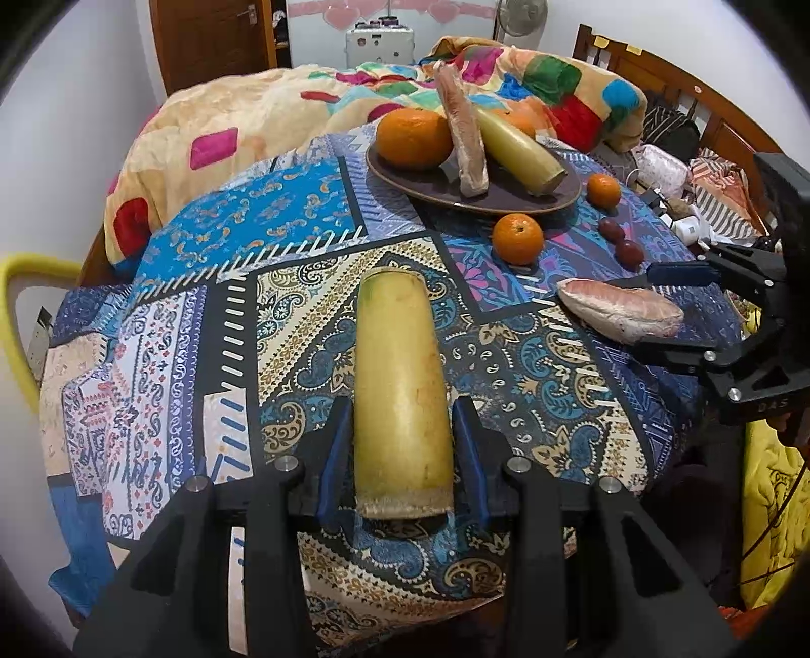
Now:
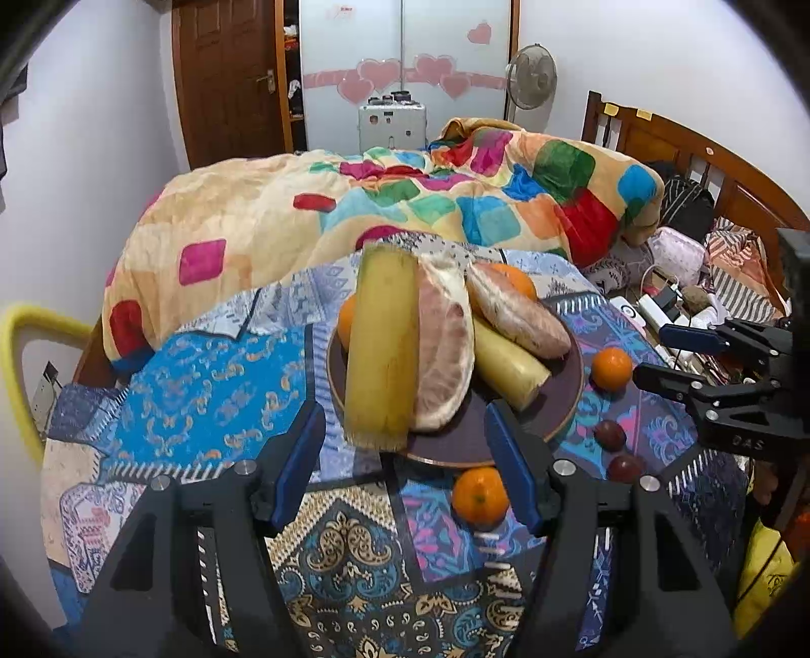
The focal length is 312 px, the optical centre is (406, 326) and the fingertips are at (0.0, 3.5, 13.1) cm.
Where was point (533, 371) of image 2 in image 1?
[545, 158]
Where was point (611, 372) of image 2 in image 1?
[603, 190]
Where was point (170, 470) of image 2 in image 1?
[205, 272]
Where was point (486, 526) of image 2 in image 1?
[525, 267]
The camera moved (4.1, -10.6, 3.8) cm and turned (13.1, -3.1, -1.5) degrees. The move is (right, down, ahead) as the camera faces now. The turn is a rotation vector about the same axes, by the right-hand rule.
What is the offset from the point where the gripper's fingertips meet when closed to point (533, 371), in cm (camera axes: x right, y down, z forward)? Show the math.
Same point in image 1: (545, 158)
Lens distortion: too large to triangulate
Estimated depth ≈ 18.1 cm
Right of the camera ≈ 7.9 cm
Down from the camera ≈ 2.8 cm
From the fingertips = (right, down, depth) − fingertips = (7.9, 2.8, 18.1) − (0.0, 3.5, 13.1) = (7.9, -0.7, 5.0) cm
Would closing now pinch that exact spot? no
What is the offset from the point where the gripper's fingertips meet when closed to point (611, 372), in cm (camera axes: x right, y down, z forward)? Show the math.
Same point in image 1: (603, 190)
Lens distortion: too large to triangulate
Estimated depth ≈ 20.0 cm
Right of the camera ≈ 15.8 cm
Down from the camera ≈ 3.6 cm
From the fingertips = (right, down, depth) − fingertips = (15.8, 3.6, 20.0) − (0.0, 3.5, 13.1) = (15.8, 0.1, 6.9) cm
Would closing now pinch that exact spot? no
